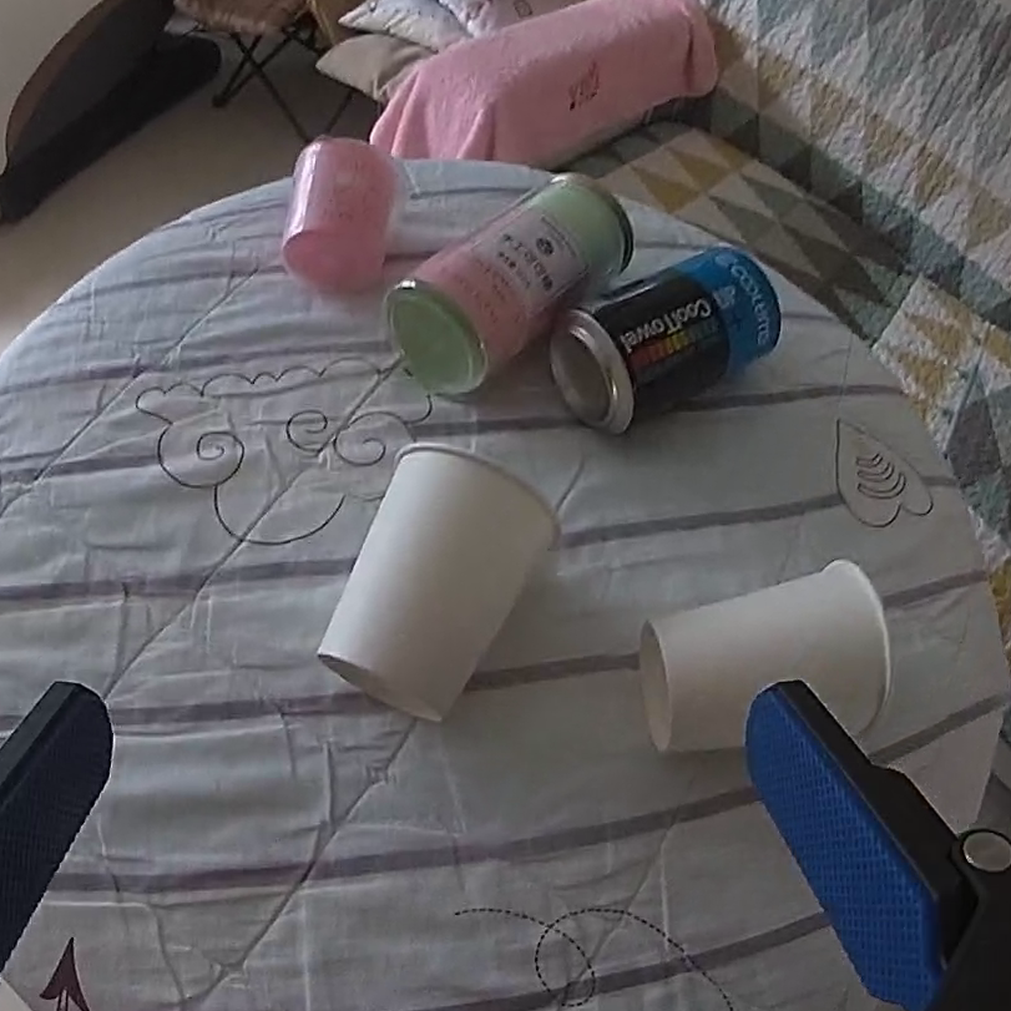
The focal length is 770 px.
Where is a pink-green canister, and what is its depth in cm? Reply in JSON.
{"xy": [491, 289], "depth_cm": 33.9}
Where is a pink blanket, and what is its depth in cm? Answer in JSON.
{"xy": [561, 81], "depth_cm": 91.8}
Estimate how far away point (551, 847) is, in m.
0.257
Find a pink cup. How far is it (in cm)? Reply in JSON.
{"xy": [347, 183], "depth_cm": 38.7}
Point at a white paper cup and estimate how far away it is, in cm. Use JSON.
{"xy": [456, 537], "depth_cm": 26.7}
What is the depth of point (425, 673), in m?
0.258
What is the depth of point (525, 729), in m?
0.283
